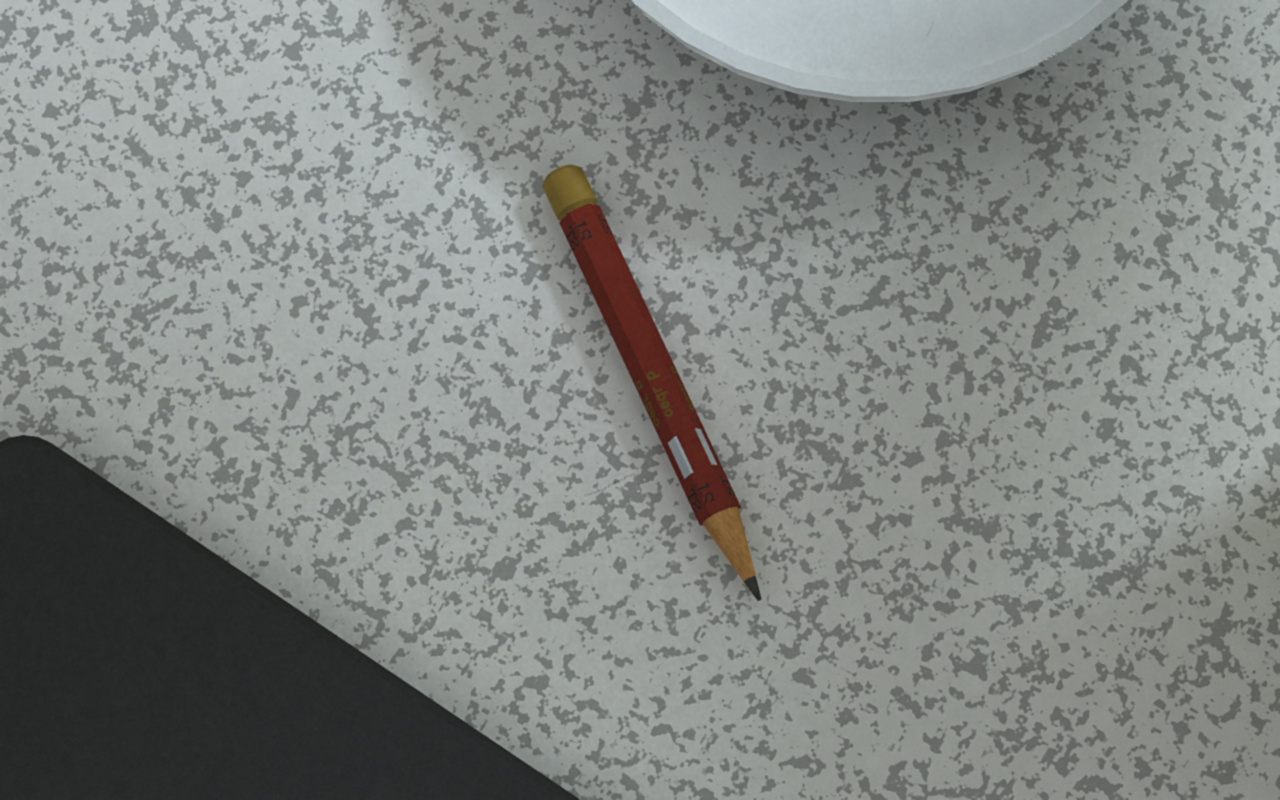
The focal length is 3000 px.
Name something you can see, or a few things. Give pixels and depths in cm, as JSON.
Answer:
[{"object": "pencil", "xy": [650, 366], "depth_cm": 52.0}]

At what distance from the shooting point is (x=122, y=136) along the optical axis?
54.1cm

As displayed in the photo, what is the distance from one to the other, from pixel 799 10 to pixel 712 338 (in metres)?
0.063

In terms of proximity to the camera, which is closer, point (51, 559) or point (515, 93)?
point (51, 559)

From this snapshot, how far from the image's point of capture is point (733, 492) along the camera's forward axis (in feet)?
1.695

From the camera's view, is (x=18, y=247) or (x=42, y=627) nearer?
(x=42, y=627)

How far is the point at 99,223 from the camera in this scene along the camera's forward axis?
1.760 ft

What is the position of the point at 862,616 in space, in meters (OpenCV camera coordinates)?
(0.038, 0.037, 0.515)

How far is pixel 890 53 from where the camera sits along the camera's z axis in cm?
53.5

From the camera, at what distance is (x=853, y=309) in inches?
20.90

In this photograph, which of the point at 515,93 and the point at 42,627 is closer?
the point at 42,627

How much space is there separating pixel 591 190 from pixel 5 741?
0.139 metres

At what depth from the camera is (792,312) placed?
531mm

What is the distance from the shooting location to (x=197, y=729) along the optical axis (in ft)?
1.631

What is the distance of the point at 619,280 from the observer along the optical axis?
0.525m

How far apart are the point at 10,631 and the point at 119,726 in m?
0.025

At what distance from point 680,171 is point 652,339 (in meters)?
0.035

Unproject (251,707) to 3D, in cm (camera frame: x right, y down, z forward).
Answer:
(-6.5, 5.1, 49.8)
